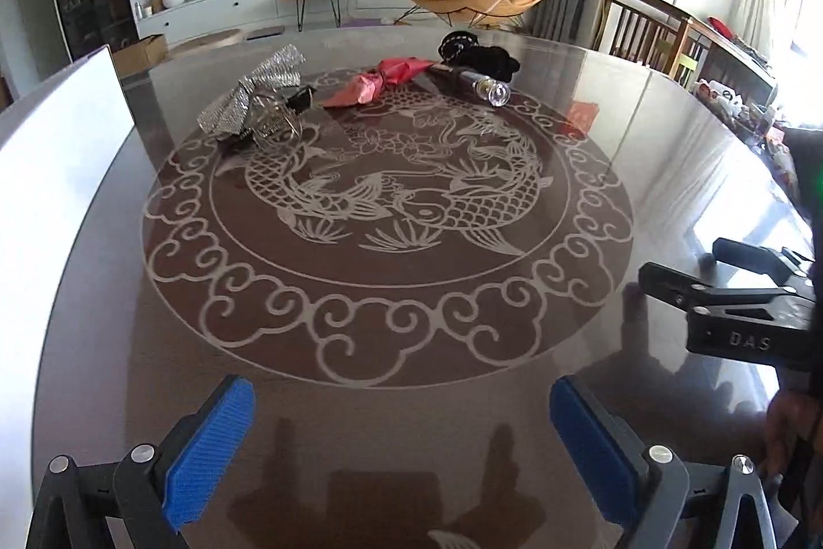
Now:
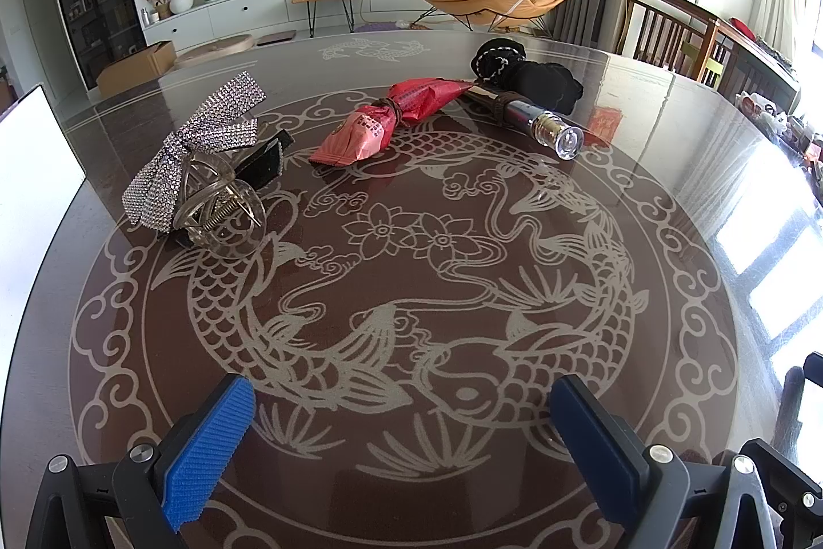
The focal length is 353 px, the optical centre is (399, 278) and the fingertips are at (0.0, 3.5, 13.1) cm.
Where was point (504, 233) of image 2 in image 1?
[451, 143]
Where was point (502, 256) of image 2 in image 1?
[448, 153]
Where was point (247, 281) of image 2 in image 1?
[287, 166]
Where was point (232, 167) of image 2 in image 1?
[285, 98]
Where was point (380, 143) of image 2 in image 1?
[372, 95]
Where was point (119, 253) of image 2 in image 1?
[183, 161]
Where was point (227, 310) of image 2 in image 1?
[275, 180]
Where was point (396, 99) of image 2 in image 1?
[383, 69]
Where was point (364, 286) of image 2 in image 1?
[363, 165]
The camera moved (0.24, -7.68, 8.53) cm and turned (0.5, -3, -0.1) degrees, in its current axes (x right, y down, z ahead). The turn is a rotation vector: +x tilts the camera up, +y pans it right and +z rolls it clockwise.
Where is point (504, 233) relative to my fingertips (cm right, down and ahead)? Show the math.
In image 1: (451, 143)
Lens distortion: too large to triangulate
Depth ≈ 16.0 cm
Right of the camera ≈ 5.0 cm
Down from the camera ≈ -2.1 cm
Offset = (right, down, depth) − fingertips = (5.0, -2.1, 16.0) − (0.0, 3.5, 13.1) = (5.0, -5.6, 2.9) cm
Is that point where the fingertips would close? no
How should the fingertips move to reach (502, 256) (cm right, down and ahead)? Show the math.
In image 1: (448, 153)
Lens distortion: too large to triangulate
Depth ≈ 15.2 cm
Right of the camera ≈ 4.6 cm
Down from the camera ≈ -1.0 cm
Offset = (right, down, depth) − fingertips = (4.6, -1.0, 15.2) − (0.0, 3.5, 13.1) = (4.6, -4.5, 2.1) cm
Is that point where the fingertips would close? no
